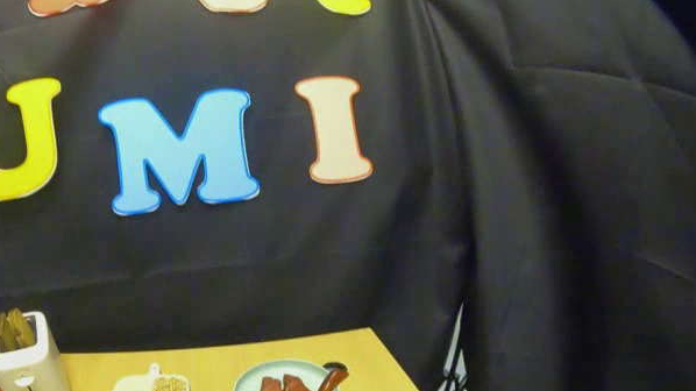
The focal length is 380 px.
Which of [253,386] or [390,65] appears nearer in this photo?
[253,386]

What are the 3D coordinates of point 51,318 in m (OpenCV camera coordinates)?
(-0.684, 0.322, 0.627)

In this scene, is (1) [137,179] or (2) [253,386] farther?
(1) [137,179]

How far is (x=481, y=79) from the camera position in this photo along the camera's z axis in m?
0.928

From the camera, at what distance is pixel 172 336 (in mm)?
774

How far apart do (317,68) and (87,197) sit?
66.4 cm

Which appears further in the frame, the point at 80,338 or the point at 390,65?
the point at 390,65

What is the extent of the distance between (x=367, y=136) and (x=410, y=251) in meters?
0.349

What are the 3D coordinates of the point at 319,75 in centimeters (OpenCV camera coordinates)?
(-4.7, -34.6, 91.5)

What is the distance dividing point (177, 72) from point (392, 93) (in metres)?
0.565

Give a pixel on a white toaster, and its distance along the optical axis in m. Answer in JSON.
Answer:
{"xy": [29, 367], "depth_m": 0.366}

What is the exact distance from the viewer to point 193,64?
773 mm

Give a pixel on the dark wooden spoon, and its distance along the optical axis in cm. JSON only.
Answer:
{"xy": [327, 384], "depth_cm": 46.1}

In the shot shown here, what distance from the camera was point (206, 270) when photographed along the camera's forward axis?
0.807 metres

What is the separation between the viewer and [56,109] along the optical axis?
2.039 feet

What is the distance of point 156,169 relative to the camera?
0.745 meters

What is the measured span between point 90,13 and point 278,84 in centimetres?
50.4

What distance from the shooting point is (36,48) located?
58.3 cm

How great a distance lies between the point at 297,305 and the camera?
0.913m
